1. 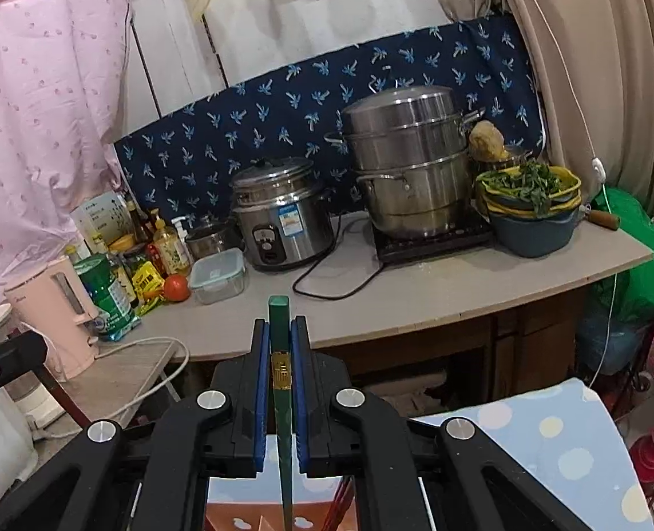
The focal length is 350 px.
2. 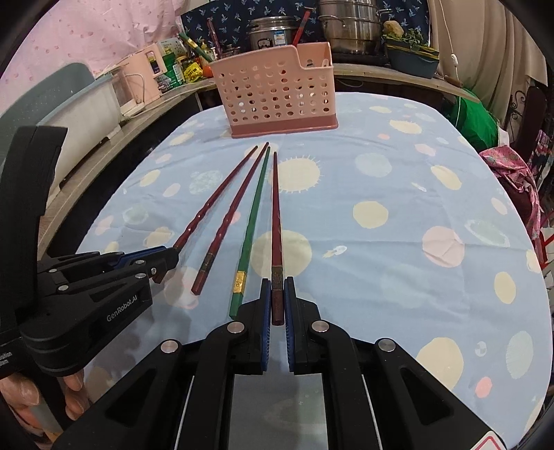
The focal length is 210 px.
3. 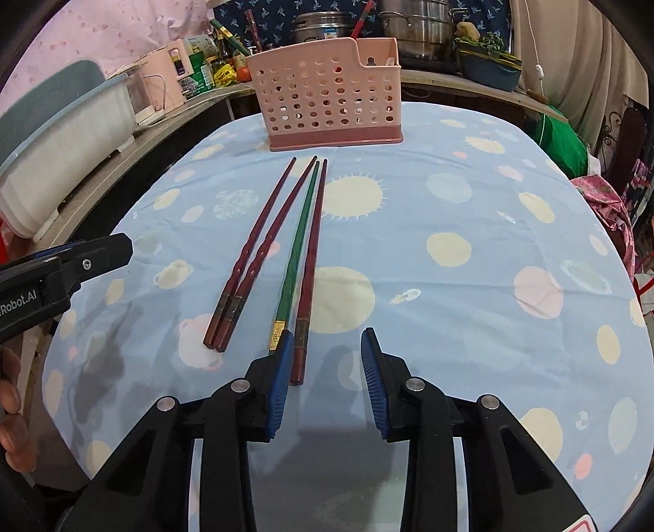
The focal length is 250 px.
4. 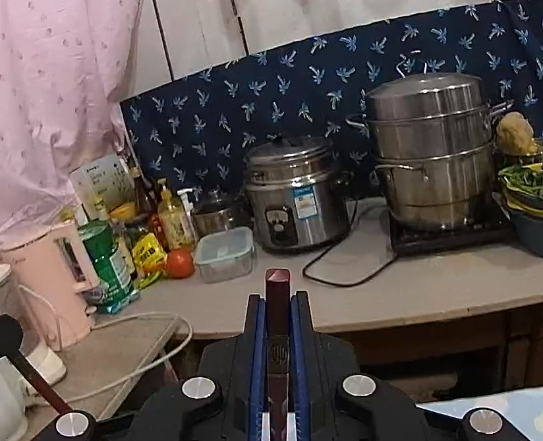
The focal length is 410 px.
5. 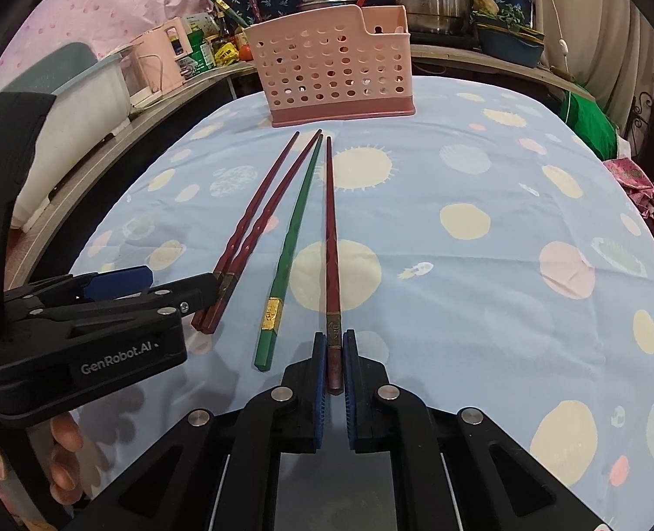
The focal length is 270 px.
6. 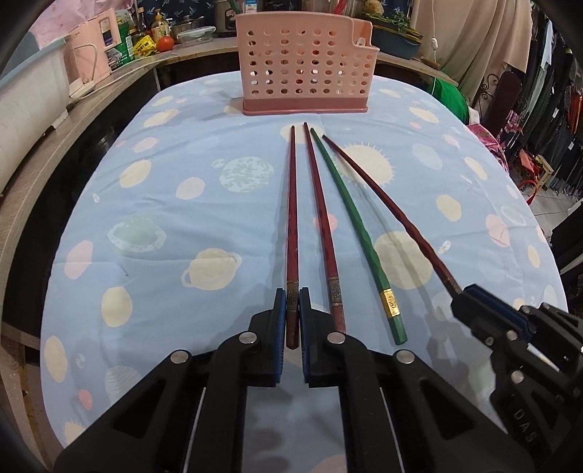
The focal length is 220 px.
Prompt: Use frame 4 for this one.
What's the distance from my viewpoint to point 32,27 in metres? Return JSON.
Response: {"value_m": 0.916}

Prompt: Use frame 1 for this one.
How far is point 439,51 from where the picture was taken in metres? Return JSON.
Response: {"value_m": 0.891}

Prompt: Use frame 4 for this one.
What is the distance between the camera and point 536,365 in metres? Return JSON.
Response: {"value_m": 0.768}

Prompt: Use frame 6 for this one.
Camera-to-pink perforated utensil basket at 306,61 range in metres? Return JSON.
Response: {"value_m": 0.211}

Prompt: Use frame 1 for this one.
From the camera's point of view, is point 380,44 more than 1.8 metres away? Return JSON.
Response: {"value": false}

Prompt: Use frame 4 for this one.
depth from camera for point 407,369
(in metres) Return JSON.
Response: {"value_m": 1.112}

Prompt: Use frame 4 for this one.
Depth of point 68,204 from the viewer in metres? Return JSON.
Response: {"value_m": 1.091}

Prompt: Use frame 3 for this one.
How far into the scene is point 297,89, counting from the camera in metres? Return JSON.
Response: {"value_m": 0.243}

